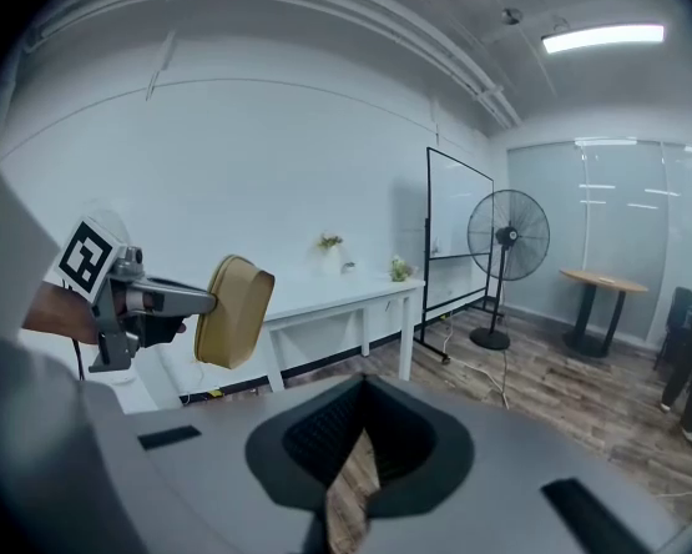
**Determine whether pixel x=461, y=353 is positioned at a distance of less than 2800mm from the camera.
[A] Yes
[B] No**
[A]

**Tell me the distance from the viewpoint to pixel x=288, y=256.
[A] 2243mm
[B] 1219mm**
[B]

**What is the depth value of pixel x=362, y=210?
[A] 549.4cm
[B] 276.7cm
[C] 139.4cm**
[C]

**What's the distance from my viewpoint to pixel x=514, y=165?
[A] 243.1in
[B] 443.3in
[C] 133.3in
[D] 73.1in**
[D]

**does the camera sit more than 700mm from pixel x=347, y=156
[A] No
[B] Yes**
[B]

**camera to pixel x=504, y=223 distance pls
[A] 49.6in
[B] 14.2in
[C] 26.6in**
[A]

